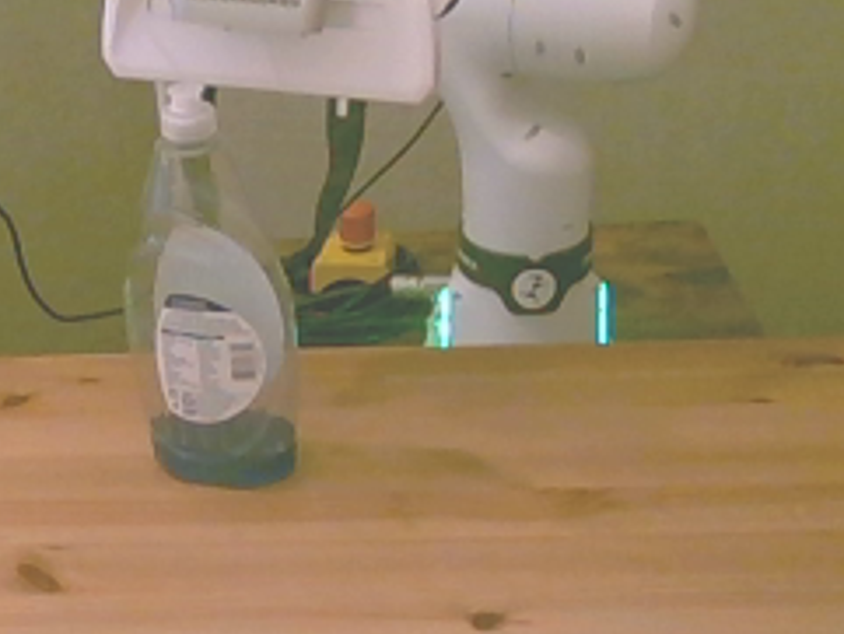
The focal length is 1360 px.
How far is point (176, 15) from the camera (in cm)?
79.4
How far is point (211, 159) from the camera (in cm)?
84.6
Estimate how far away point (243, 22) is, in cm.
78.8
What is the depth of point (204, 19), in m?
0.79
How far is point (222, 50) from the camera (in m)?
0.80
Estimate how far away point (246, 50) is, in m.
0.79
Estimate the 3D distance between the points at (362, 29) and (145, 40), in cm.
13.0
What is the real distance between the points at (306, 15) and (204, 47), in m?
0.06
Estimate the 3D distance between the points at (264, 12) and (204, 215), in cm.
13.0
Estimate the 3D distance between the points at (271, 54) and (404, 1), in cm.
8.3
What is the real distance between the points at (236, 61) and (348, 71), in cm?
6.7
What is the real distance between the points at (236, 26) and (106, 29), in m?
0.08
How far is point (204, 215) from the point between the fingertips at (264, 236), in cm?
4.0
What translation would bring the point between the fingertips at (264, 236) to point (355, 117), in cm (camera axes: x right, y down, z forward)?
5.6, -6.1, -5.6
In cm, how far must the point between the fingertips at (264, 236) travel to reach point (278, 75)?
10.6
